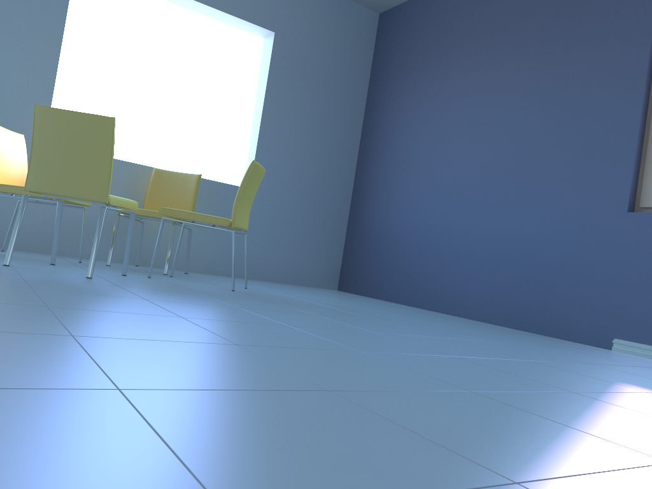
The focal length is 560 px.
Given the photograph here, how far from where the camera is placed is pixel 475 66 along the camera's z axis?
3963mm

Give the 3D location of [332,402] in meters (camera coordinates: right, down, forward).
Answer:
(0.01, 0.25, 0.89)

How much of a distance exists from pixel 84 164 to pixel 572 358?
2.16 meters

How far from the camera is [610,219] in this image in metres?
2.98

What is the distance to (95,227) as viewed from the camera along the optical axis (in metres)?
3.85

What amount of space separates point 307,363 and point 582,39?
117 inches

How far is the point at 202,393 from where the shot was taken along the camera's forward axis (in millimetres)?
821

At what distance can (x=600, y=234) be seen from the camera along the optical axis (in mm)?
3010

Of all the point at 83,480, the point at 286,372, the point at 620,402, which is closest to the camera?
the point at 83,480

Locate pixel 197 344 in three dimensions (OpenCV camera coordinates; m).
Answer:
(-0.28, 0.22, 1.22)

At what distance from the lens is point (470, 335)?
2.46m

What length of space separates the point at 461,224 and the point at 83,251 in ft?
8.43

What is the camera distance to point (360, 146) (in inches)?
196

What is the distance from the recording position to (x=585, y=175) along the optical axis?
3.13 m

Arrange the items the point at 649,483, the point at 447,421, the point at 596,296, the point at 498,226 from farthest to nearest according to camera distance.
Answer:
the point at 498,226, the point at 596,296, the point at 447,421, the point at 649,483

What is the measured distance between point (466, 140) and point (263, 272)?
1871 millimetres

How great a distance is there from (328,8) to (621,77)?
2568 millimetres

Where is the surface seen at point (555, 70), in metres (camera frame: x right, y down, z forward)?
(1.38, -1.05, 3.40)

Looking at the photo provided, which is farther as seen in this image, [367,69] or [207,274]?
[367,69]

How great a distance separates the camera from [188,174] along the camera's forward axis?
3.92 metres

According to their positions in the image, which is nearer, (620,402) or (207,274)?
(620,402)

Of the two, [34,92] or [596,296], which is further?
[34,92]

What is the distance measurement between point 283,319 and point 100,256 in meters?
2.39
